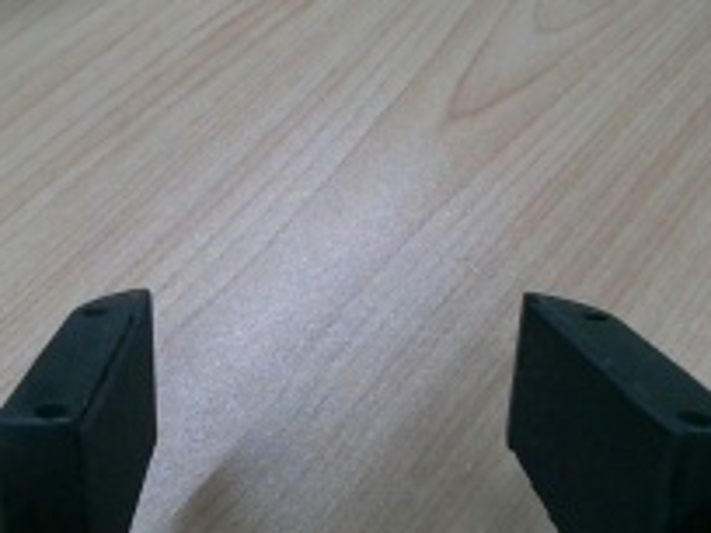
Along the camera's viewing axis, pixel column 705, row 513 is 7cm out.
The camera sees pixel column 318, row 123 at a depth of 16cm.
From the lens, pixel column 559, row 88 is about 16cm away.
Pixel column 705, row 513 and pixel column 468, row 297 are 6cm apart.
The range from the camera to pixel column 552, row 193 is 15cm.
